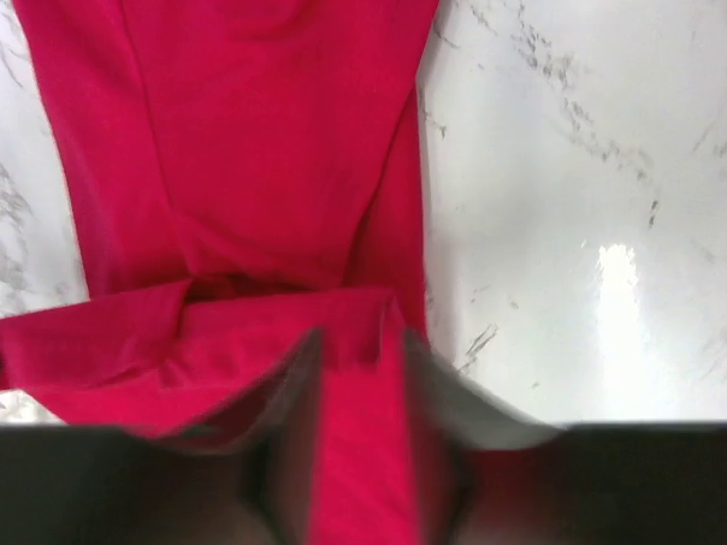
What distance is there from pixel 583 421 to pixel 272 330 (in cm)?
13.6

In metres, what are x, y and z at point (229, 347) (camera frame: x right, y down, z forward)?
(-0.055, 0.030, 0.192)

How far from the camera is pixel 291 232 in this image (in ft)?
0.70

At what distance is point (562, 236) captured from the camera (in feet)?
0.61

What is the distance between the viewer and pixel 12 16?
26.2 centimetres

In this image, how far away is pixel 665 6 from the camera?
0.521ft

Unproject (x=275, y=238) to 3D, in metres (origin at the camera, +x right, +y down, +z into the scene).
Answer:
(-0.041, -0.015, 0.216)

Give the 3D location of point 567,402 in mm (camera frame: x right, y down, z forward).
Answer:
(87, 55, 198)

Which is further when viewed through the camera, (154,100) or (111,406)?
(111,406)

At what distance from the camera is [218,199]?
0.731 ft

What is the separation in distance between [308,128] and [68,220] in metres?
0.17

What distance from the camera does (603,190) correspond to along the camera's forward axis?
0.581 ft

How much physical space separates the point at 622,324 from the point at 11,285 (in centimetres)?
36.2

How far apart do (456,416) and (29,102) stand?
0.31m

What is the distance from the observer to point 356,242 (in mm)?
207

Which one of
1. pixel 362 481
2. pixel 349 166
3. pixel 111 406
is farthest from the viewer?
pixel 111 406

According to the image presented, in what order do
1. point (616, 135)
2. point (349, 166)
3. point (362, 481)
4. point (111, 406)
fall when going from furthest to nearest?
point (111, 406), point (362, 481), point (349, 166), point (616, 135)

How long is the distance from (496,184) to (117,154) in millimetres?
188

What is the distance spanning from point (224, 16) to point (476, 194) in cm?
13.3

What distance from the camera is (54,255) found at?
29.1 cm

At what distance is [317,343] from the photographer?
133 millimetres

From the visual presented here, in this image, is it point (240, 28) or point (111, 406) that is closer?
point (240, 28)

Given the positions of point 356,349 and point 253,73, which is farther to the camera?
point 253,73
